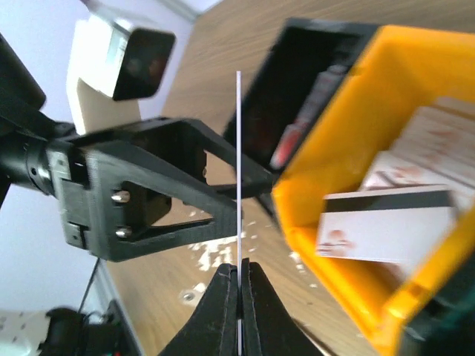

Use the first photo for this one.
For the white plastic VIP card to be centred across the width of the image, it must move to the left.
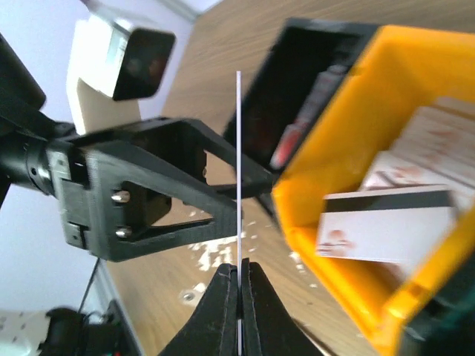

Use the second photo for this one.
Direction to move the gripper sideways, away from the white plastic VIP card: left.
